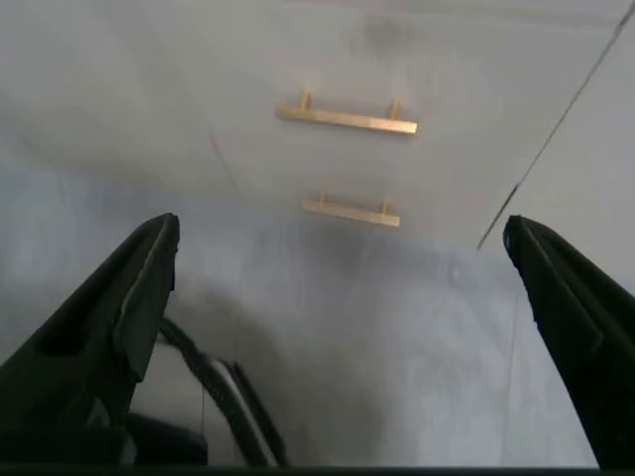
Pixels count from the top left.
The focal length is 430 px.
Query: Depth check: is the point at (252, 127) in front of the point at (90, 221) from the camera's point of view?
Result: Yes
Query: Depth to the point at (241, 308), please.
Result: 80.1 cm
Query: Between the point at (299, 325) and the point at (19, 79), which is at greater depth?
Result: The point at (299, 325)
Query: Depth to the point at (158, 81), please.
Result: 53.0 cm
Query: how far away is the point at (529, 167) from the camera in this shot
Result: 52.5 cm
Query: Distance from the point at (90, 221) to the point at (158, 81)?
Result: 49.2 cm
